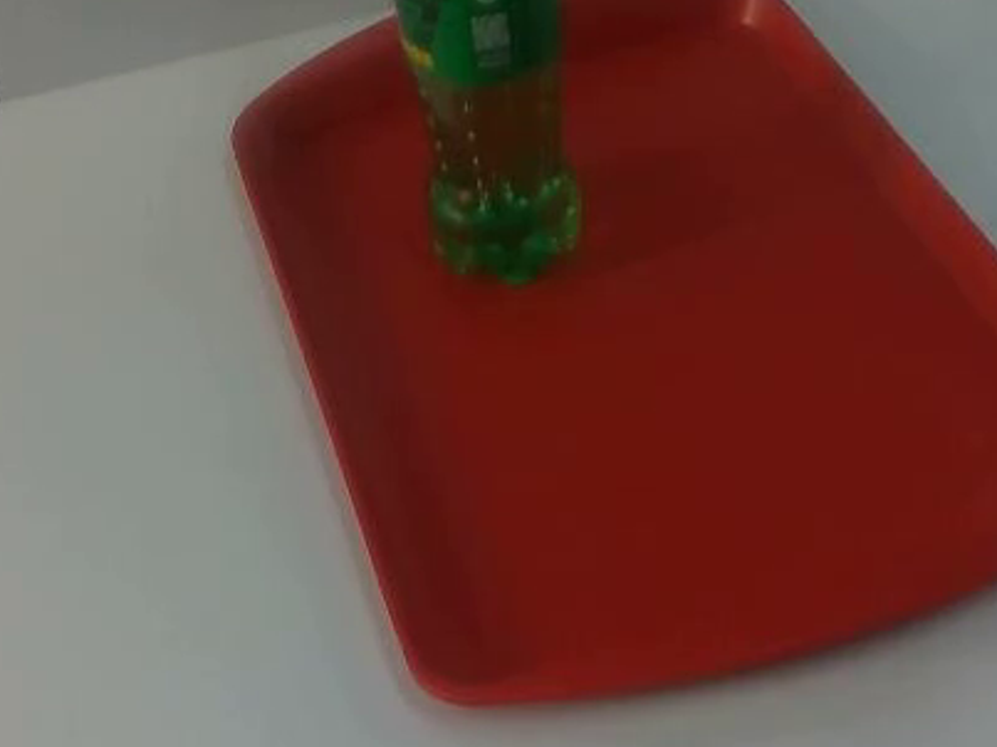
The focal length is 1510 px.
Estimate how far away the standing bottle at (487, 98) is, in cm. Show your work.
Physical size: about 5.0 cm
Edge pixels: (421, 104), (561, 92)
Size in the image = sqrt((561 - 421)^2 + (104 - 92)^2) = 141 px
Depth = focal length * physical size / size in the image = 1510 * 5.0 / 141 = 53.5 cm
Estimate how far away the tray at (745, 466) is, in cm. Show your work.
Physical size: about 25.8 cm
Edge pixels: (326, 430), (963, 213)
Size in the image = sqrt((963 - 326)^2 + (430 - 213)^2) = 673 px
Depth = focal length * physical size / size in the image = 1510 * 25.8 / 673 = 57.9 cm
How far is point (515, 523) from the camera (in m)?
0.519
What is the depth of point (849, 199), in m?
0.612
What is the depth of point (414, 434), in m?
0.550
